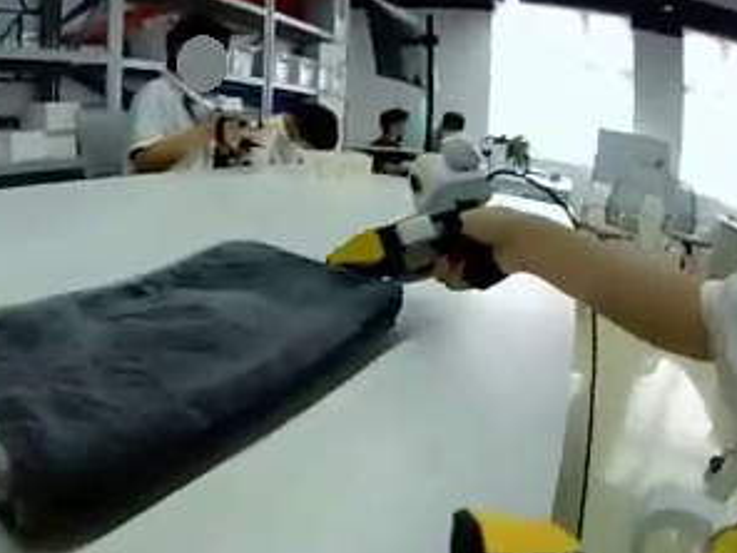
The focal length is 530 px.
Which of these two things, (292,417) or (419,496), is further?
(292,417)

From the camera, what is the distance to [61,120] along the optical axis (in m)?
2.26

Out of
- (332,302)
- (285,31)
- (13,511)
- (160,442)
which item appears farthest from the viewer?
(285,31)

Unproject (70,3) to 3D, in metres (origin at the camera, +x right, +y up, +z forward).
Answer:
(-1.719, 1.752, 2.559)

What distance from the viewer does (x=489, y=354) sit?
1.513ft

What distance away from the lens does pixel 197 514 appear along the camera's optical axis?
217mm

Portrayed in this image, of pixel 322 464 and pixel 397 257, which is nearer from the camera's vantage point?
pixel 322 464

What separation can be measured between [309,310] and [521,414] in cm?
18.0

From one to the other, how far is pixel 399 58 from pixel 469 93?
12.469 feet

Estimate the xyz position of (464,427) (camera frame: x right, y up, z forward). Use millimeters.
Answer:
(68, -97, 337)

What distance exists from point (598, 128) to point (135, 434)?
19.835 feet

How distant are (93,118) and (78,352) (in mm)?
2173

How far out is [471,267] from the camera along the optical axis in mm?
513

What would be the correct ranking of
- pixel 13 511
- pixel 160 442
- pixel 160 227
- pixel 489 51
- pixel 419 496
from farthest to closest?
pixel 489 51 > pixel 160 227 > pixel 419 496 > pixel 160 442 > pixel 13 511

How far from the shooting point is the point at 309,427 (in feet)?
1.01

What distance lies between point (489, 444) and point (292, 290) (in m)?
0.21

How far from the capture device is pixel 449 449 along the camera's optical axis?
1.009 ft

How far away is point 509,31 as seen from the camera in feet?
17.85

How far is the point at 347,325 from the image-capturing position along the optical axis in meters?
0.39

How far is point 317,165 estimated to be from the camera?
5.925 ft

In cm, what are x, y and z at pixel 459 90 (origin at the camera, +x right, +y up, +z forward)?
(114.9, 206.9, 573.7)

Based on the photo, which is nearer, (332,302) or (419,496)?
(419,496)

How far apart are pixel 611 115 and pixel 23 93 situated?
557.5 cm
